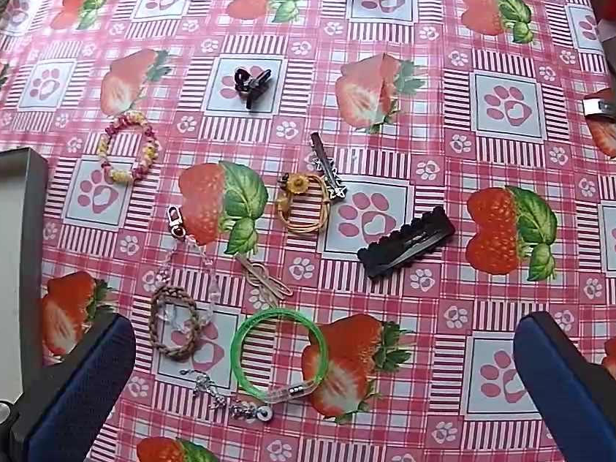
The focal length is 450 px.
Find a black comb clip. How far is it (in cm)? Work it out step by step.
Pixel: (405, 241)
Opposite edges: (363, 269), (449, 220)
Size in pixels = √((449 − 363)² + (269 − 220)²) = 99 px
Real size ≈ 8.3 cm
Distance = focal length × real size / size in pixels = 450 × 8.3 / 99 = 37.7 cm
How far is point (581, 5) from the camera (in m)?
0.45
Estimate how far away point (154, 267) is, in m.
0.37
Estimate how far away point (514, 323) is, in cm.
34.2
